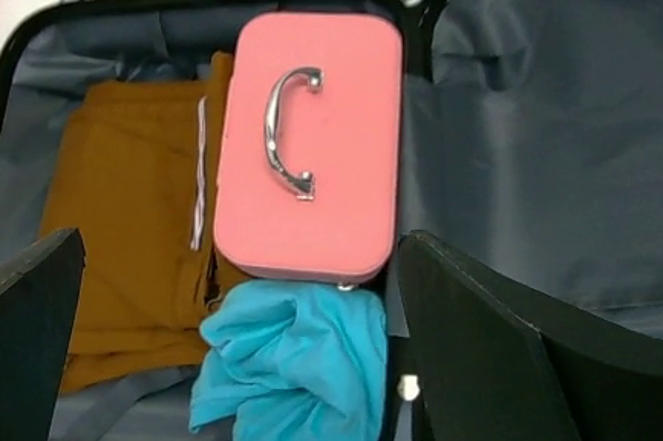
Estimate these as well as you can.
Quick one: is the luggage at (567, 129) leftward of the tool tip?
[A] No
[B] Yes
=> A
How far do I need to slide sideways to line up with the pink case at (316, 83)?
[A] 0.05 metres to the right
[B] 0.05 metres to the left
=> A
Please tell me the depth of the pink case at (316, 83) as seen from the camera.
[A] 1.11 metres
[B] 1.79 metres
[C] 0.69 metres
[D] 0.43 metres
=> D
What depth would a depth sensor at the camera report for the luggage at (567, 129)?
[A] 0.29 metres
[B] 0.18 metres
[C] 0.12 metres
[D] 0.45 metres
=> D
